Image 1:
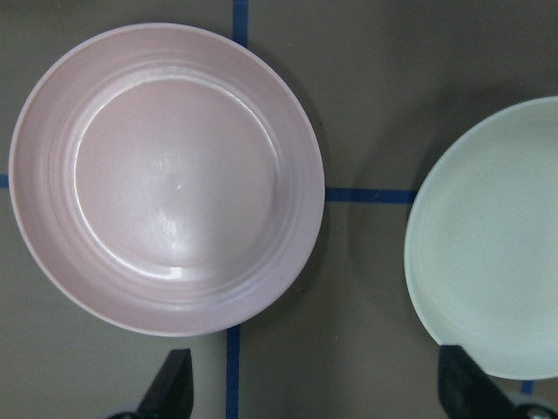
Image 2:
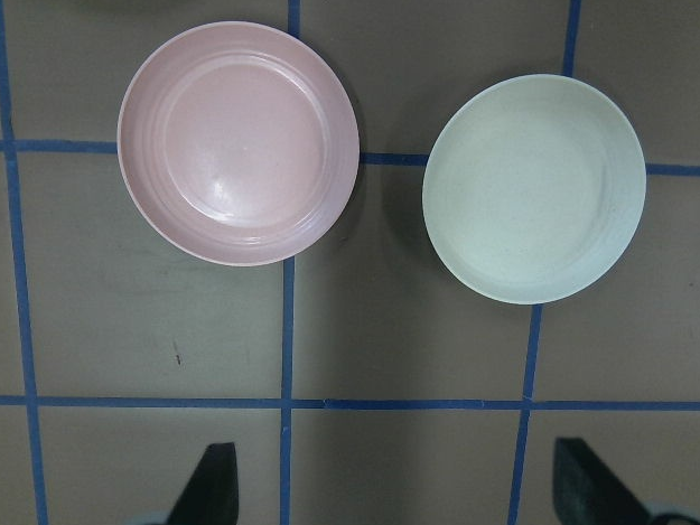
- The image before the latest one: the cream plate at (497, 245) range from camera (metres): 0.297
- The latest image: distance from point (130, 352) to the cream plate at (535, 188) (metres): 0.413
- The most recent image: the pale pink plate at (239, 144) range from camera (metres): 0.460
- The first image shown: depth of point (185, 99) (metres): 0.270
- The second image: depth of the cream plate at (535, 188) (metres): 0.479
